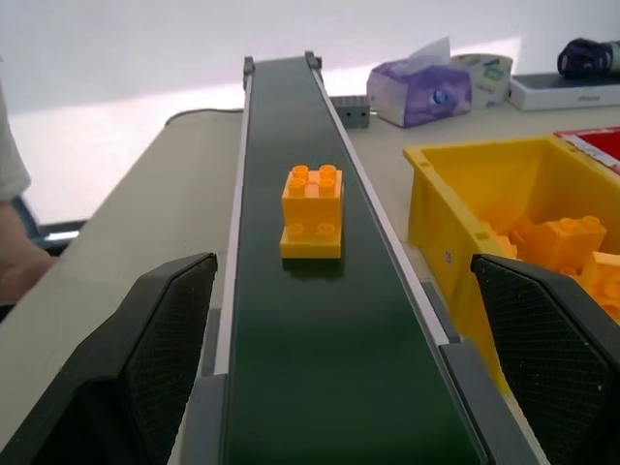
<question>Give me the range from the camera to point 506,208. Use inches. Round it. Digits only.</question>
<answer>12</answer>
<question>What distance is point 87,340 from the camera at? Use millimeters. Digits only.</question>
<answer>63</answer>
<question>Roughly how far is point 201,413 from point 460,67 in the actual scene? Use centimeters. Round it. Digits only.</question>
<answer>57</answer>
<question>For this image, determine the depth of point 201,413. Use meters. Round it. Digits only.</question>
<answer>0.13</answer>
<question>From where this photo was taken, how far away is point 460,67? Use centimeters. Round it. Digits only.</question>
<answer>55</answer>
